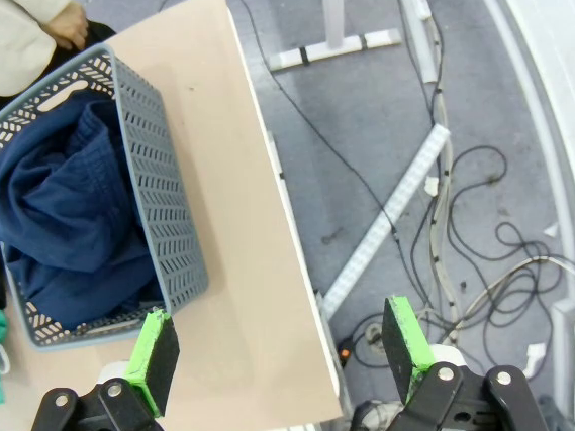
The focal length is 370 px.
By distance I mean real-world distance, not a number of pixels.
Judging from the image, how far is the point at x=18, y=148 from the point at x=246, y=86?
27.1 centimetres

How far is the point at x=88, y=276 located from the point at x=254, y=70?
117.1 centimetres

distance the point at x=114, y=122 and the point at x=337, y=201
98.3 centimetres

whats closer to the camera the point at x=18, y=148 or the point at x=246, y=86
the point at x=18, y=148

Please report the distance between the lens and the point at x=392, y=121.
125.5 centimetres

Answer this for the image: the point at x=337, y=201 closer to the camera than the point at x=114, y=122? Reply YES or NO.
NO

